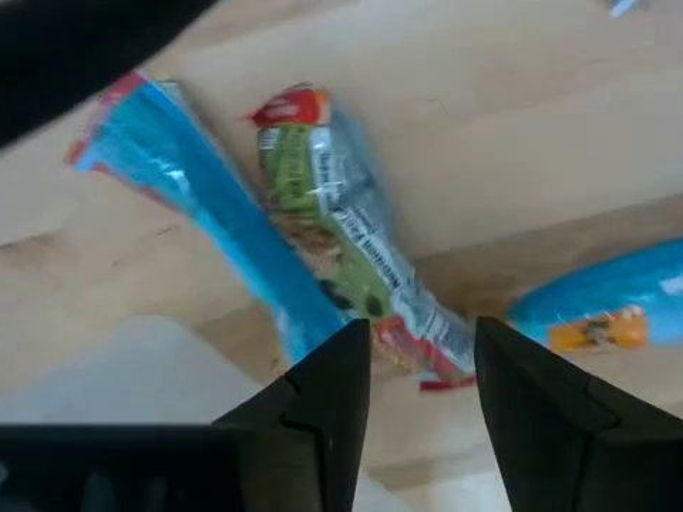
camera depth of the crinkly green-and-red bar @ (346, 243): 15 centimetres.
the glossy blue bar @ (204, 214) camera depth: 15 centimetres.
the point at (475, 258) camera range: 17 centimetres.
the point at (120, 225) depth estimate: 18 centimetres.
the crinkly green-and-red bar @ (346, 243) → the glossy blue bar @ (204, 214) length: 5 centimetres.
